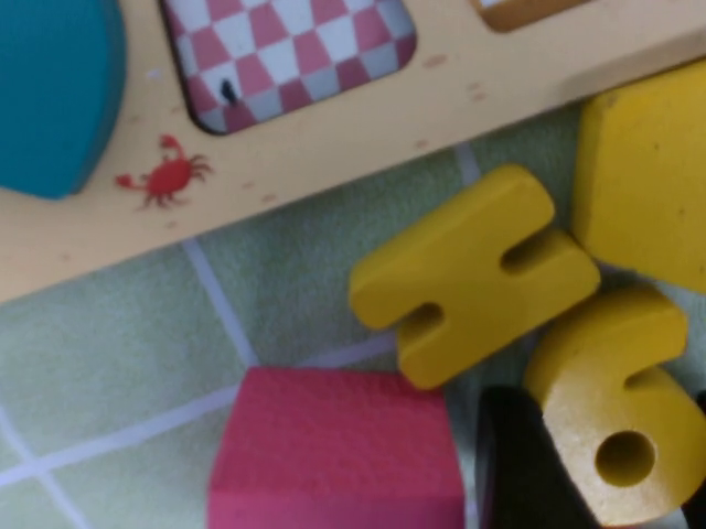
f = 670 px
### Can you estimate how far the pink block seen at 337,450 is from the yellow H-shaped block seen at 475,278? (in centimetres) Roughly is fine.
3 cm

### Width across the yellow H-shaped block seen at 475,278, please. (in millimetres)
30 mm

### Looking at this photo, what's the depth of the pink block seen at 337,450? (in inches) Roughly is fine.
4 in

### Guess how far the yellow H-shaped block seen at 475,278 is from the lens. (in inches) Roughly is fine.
4 in

